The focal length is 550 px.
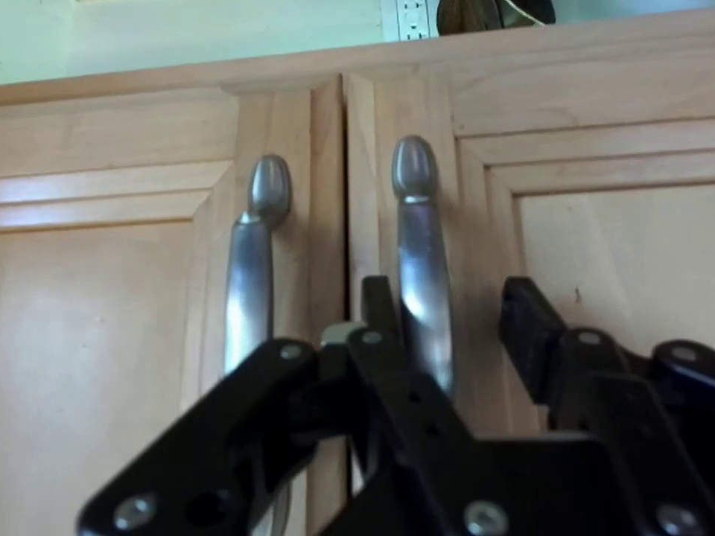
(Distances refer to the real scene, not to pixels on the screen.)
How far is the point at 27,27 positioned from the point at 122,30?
4.20 inches

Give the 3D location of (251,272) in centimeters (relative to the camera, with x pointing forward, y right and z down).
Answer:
(16.6, -3.2, 0.1)

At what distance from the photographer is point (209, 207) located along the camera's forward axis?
20.5cm

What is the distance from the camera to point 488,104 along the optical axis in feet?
0.658

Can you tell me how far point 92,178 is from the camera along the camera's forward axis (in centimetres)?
21.4

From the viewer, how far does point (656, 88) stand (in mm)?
195

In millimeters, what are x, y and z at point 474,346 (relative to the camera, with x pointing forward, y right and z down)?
(173, 37, 25)

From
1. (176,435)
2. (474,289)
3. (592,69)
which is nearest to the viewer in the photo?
(176,435)

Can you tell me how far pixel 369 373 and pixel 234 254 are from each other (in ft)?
0.252

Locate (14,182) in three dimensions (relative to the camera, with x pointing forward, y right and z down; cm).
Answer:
(21.9, -13.8, -3.5)

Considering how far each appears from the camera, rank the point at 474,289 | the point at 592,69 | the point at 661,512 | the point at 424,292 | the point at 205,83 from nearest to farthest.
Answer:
the point at 661,512
the point at 424,292
the point at 474,289
the point at 592,69
the point at 205,83

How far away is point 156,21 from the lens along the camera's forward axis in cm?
66.4

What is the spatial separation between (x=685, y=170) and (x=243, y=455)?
17.5 cm

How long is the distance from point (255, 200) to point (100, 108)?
0.087m

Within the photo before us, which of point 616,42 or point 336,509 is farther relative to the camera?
point 616,42

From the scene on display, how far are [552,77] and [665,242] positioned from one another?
0.234 feet

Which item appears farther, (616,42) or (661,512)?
(616,42)

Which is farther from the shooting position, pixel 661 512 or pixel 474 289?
pixel 474 289

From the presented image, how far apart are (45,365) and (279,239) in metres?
0.100

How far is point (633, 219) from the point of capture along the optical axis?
0.188 meters

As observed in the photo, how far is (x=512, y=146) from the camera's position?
0.195m

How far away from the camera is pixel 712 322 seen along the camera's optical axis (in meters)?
0.175

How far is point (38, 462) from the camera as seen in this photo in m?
0.190
